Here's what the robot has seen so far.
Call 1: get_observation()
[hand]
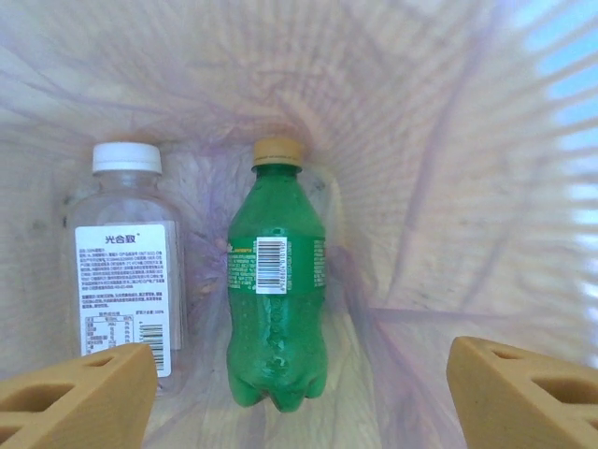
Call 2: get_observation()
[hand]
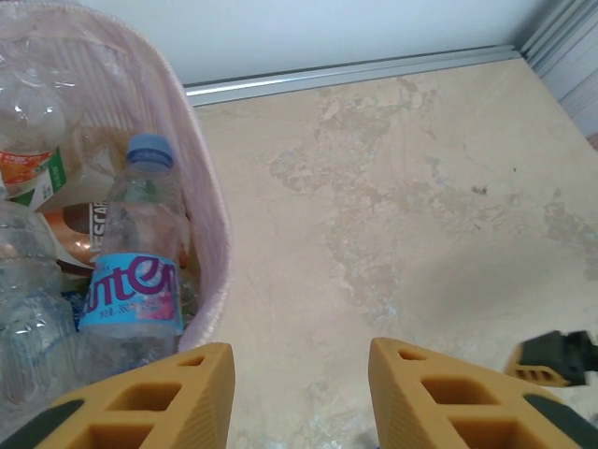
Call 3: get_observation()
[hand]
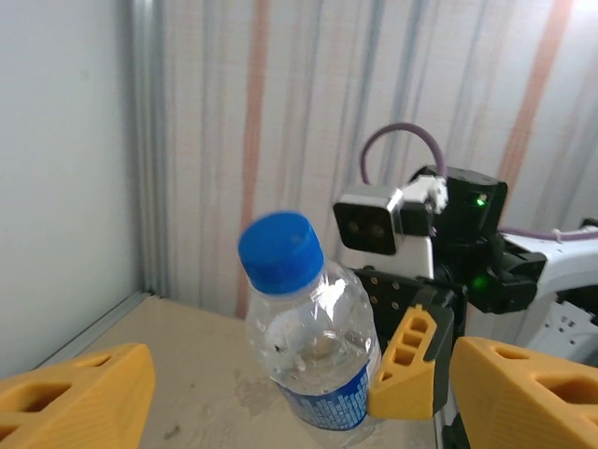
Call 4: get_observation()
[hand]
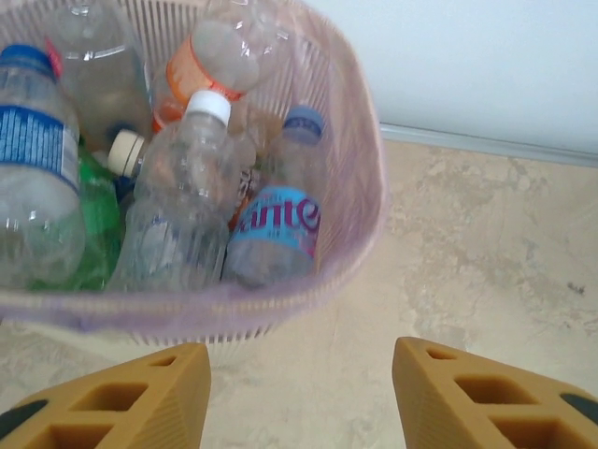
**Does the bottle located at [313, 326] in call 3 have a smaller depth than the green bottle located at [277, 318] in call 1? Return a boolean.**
true

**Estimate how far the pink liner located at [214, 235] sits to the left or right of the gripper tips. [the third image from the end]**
left by 45 millimeters

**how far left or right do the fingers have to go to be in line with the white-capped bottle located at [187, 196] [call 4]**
left by 65 millimeters

